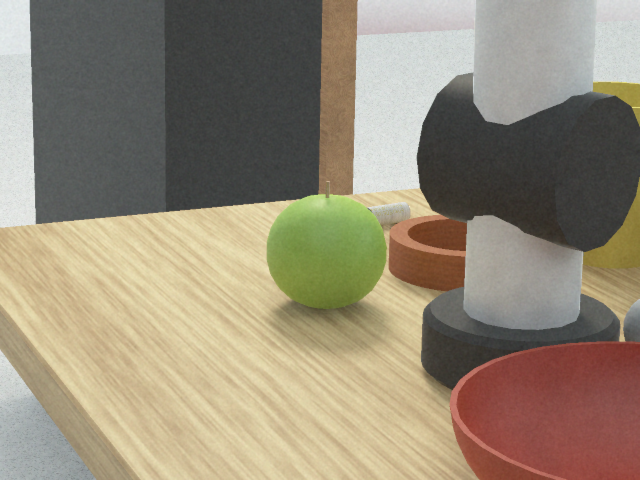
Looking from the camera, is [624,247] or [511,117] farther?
[624,247]

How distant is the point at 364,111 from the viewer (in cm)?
471.7

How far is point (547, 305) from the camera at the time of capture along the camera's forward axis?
91.3 centimetres

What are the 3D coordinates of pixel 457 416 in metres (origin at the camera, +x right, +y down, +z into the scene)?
(0.060, 0.077, 0.750)

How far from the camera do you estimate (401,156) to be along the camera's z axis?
13.847 feet

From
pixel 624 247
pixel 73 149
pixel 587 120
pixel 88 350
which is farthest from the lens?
pixel 73 149

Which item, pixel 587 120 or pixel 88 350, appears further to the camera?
pixel 88 350

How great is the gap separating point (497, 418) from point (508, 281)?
0.389ft

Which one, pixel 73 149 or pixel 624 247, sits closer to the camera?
pixel 624 247

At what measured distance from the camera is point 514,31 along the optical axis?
871mm

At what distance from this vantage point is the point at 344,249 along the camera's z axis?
3.331 feet

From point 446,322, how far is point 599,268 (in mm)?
250

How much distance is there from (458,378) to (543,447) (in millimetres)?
105

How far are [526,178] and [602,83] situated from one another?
32.7 centimetres

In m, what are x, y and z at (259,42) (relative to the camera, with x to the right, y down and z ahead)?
(-0.070, -0.229, 2.001)

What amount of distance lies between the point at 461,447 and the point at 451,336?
173mm

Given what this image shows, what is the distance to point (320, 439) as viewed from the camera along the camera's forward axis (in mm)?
856

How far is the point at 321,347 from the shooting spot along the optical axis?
985 millimetres

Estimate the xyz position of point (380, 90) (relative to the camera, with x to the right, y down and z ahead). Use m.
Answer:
(0.176, -0.434, 5.000)

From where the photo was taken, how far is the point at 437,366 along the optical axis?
926mm

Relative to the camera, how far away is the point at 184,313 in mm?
1038

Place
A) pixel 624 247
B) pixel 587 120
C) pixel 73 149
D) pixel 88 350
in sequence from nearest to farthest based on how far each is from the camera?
pixel 587 120 < pixel 88 350 < pixel 624 247 < pixel 73 149

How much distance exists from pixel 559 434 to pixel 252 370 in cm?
19.6
